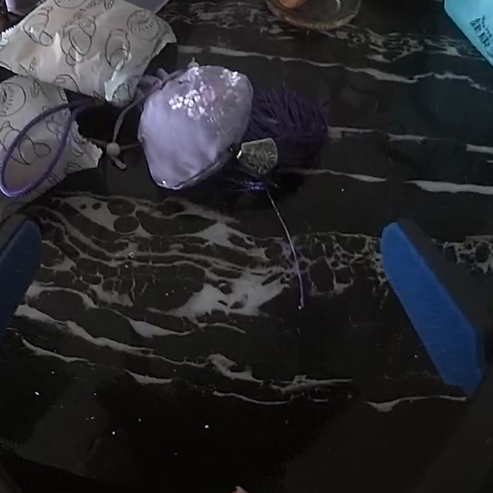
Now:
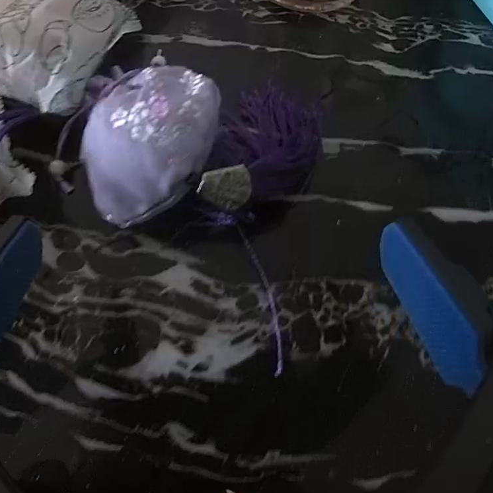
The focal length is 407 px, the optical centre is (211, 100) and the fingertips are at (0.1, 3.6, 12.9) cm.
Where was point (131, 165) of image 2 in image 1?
[186, 138]
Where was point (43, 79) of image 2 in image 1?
[108, 74]
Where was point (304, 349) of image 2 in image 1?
[321, 288]
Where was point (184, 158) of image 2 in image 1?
[228, 132]
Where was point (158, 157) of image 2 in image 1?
[209, 131]
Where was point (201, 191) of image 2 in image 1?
[240, 158]
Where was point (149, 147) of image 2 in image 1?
[201, 124]
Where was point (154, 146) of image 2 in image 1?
[206, 122]
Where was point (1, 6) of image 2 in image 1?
[67, 15]
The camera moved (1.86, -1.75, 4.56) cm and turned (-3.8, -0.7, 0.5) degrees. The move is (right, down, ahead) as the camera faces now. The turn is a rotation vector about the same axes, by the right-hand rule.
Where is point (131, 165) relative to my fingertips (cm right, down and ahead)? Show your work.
In image 1: (186, 138)
Lens distortion: small
Without the rotation = (186, 138) rotated by (3.8, 0.7, -0.5) degrees = (191, 111)
Disparity in x = 191 - 131 = 60 px
Pixels from centre = 191 - 211 = -20 px
Depth = (focal length * move right - pixels from centre * move ahead) / disparity = (407 * 1.86 - (-20) * 4.56) / 60 = (757.02 - (-91.2)) / 60 = 848.22 / 60 = 14.1 cm
Right of the camera = (x - centre x) * depth / focal length = (131 - 211) * 14.1 / 407 = -2.8 cm
Down from the camera = (y - centre y) * depth / focal length = (165 - 100) * 14.1 / 407 = 2.3 cm
From the fingertips = (right, down, depth) - fingertips = (-2.8, 2.3, 14.1) - (0.1, 3.6, 12.9) = (-2.9, -1.3, 1.2) cm
Is that point where the fingertips would close? maybe
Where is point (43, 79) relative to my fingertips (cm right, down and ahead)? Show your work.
In image 1: (108, 74)
Lens distortion: too large to triangulate
Depth: about 16.2 cm
Right of the camera: about -7.1 cm
Down from the camera: about -0.9 cm
From the fingertips = (right, down, depth) - fingertips = (-7.1, -0.9, 16.2) - (0.1, 3.6, 12.9) = (-7.2, -4.5, 3.3) cm
Is that point where the fingertips would close? no
